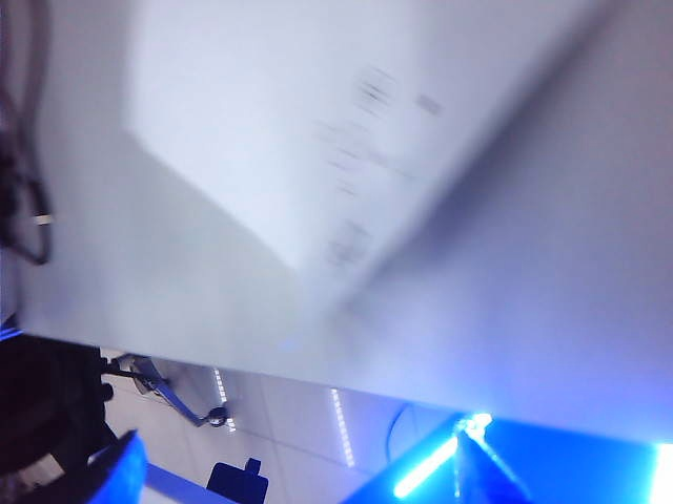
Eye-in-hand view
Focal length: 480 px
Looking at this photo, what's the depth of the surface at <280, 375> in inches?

The scene depth at the surface at <280, 375> is 9.2 inches.

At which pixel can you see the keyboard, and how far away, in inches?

I can't tell, because I don't see any keyboard.

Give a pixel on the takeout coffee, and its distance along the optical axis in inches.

I don't see a takeout coffee.

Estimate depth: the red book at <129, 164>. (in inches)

There isn't a red book in this view.

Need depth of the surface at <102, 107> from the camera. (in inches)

The camera sees the surface at <102, 107> at a depth of 11.2 inches.

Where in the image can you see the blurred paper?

<317, 117>

